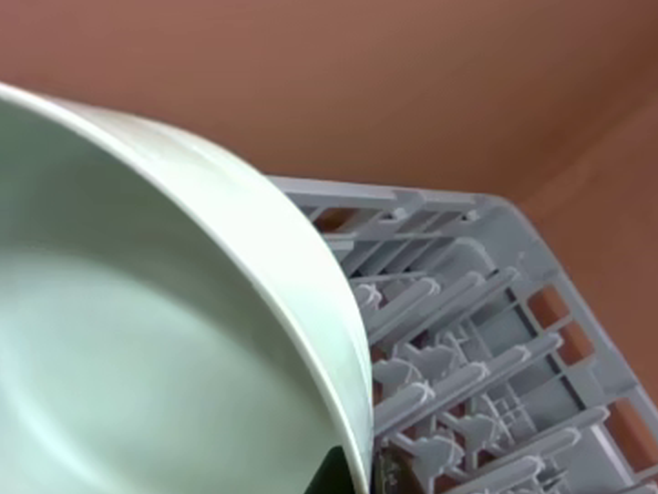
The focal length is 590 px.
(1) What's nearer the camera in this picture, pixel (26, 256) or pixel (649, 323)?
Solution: pixel (26, 256)
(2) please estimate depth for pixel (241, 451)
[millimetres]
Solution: around 142 mm
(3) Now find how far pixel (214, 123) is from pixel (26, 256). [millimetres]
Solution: around 147 mm
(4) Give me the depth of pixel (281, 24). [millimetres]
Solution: around 239 mm
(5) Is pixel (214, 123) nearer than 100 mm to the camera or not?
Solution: no
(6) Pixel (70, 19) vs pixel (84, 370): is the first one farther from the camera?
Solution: yes
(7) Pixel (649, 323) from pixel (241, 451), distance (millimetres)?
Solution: around 516 mm
